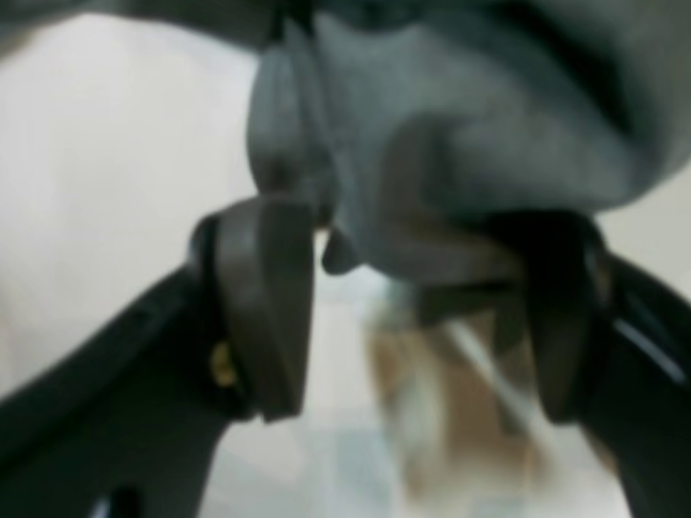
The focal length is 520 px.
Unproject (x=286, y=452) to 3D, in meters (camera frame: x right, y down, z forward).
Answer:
(-0.015, 0.052, 0.141)

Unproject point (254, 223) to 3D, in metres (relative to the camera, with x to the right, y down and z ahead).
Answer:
(-0.014, -0.006, 0.086)

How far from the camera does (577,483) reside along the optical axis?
107 millimetres

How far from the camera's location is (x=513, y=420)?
113 millimetres

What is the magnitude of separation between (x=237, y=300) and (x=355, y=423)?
6.0cm

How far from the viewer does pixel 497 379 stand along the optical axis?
0.373 ft

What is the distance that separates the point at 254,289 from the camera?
0.280ft

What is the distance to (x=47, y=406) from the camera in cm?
6.5

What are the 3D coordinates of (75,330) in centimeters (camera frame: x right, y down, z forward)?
(-8.3, 2.3, 17.7)

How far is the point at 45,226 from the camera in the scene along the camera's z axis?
7.07 inches

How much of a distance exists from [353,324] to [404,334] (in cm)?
1.4

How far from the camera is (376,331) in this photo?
0.127 metres

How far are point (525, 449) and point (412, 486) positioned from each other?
3.0 cm

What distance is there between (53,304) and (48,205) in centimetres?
3.1

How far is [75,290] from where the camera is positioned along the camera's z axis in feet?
0.573

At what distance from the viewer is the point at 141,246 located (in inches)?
6.43
